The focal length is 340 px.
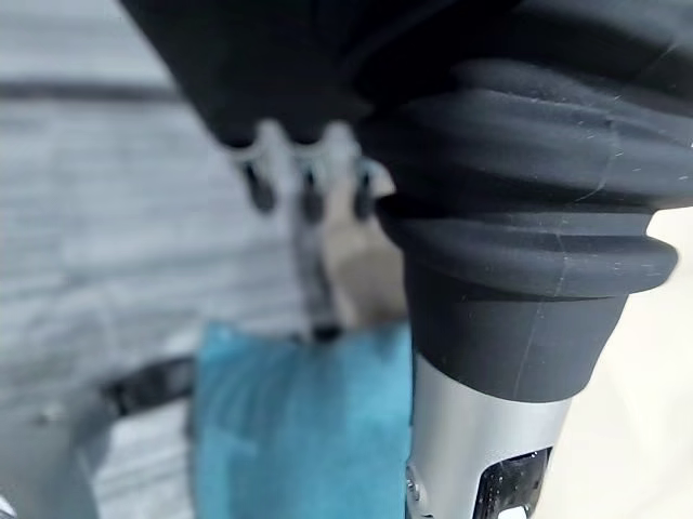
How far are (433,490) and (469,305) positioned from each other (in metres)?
0.06

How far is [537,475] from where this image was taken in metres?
0.10

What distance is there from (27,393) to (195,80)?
0.57 m

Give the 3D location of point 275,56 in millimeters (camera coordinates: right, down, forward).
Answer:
(-21, -60, 91)

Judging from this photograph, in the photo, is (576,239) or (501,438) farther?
(501,438)

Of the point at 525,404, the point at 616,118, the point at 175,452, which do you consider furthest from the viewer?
the point at 175,452

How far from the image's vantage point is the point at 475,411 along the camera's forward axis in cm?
9.1

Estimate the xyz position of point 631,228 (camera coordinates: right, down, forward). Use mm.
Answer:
(57, -10, 69)

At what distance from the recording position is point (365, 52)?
65mm

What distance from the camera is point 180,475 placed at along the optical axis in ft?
1.56

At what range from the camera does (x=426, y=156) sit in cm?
6.7

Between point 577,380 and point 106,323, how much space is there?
59.8 centimetres

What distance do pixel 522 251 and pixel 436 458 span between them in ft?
0.23

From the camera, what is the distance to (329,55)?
86 millimetres

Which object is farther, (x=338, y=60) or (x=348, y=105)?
(x=348, y=105)

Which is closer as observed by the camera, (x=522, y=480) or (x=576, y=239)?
(x=576, y=239)

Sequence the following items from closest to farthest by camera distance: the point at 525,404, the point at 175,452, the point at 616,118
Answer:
the point at 616,118
the point at 525,404
the point at 175,452

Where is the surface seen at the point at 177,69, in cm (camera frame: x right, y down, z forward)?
(-4.4, -5.3, 8.5)

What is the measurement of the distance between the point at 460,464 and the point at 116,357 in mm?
551

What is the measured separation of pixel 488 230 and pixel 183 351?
21.66 inches

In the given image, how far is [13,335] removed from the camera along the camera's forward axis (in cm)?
46.8

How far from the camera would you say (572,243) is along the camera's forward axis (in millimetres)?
67

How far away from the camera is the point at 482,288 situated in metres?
0.08
